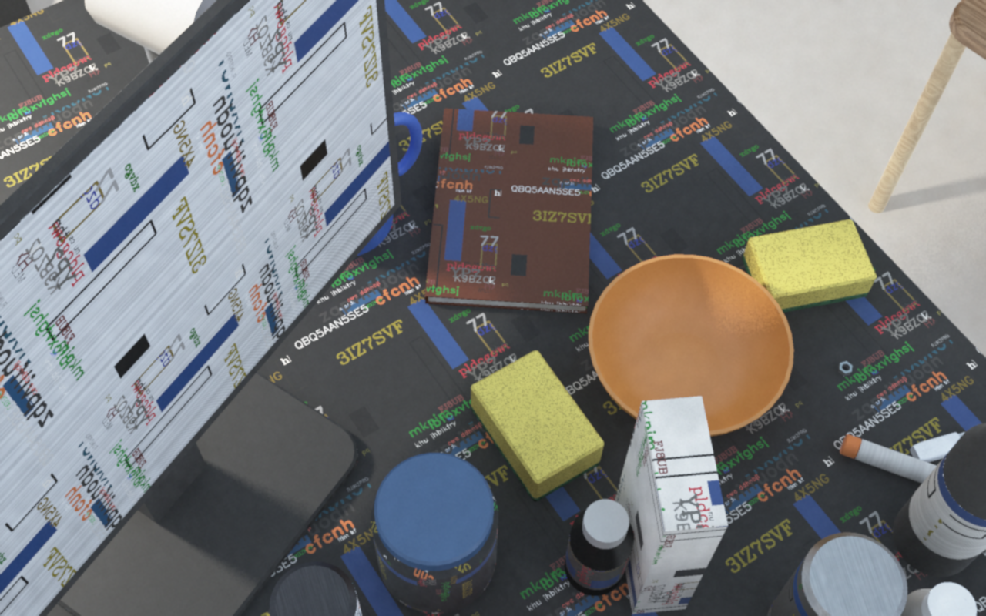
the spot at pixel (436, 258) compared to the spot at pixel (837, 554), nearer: the spot at pixel (837, 554)
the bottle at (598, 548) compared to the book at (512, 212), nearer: the bottle
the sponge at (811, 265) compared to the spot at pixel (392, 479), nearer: the spot at pixel (392, 479)
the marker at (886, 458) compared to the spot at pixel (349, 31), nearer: the spot at pixel (349, 31)
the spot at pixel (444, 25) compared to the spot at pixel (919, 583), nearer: the spot at pixel (919, 583)
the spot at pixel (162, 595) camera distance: 89 centimeters
